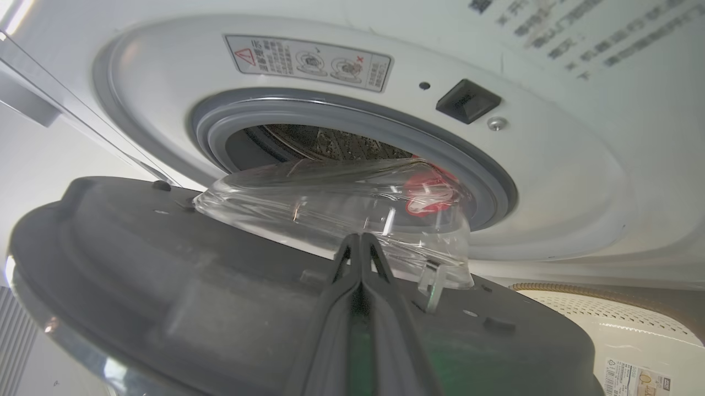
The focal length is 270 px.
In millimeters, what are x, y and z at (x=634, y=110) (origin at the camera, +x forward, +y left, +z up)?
(79, -88, 27)

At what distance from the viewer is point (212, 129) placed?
0.232 m

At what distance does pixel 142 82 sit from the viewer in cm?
18.3

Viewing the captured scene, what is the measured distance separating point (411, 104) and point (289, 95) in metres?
0.075

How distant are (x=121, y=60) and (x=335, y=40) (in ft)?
0.451

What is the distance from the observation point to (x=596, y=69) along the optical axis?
0.070 m

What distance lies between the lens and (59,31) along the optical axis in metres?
0.123

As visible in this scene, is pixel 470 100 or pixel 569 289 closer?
pixel 470 100

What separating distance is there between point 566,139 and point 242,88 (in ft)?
0.608

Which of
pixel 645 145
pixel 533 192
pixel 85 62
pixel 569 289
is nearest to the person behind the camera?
pixel 645 145

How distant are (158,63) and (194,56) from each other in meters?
0.032

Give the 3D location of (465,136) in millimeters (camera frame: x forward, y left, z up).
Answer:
(156, -67, 36)

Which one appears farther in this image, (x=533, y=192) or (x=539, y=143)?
(x=533, y=192)

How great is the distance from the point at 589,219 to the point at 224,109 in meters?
0.291

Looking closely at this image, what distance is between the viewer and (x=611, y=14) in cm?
5.6

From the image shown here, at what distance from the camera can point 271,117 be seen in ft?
0.612

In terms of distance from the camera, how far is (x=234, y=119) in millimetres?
202

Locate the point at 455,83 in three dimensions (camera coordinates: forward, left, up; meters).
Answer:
(0.116, -0.045, 0.050)

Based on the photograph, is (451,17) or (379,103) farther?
(379,103)

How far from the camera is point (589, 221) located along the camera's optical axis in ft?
0.679

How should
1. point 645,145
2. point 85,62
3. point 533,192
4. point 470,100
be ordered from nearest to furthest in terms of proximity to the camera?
point 645,145 → point 470,100 → point 85,62 → point 533,192

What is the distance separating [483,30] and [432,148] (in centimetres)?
10.2

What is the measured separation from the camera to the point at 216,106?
0.201 m
